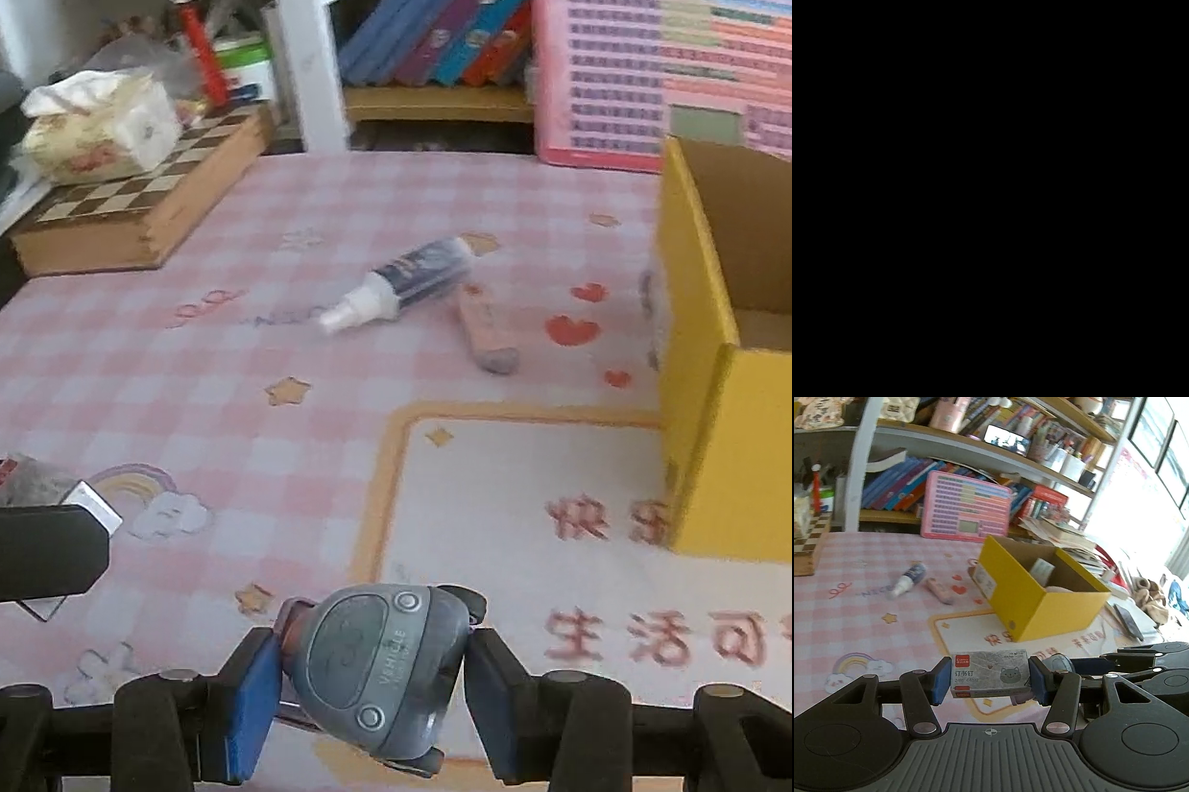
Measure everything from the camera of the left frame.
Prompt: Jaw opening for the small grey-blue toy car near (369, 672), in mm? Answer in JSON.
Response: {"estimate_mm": 37}

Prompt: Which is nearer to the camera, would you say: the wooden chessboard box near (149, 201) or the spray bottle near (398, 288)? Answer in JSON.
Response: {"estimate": "spray bottle"}

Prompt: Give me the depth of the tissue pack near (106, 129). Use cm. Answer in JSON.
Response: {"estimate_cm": 52.6}

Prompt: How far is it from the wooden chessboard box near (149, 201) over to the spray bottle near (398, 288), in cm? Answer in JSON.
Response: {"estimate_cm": 24.1}

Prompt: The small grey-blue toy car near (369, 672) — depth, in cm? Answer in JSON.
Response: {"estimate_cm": 13.5}

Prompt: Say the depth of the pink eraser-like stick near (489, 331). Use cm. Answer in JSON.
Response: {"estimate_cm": 40.9}

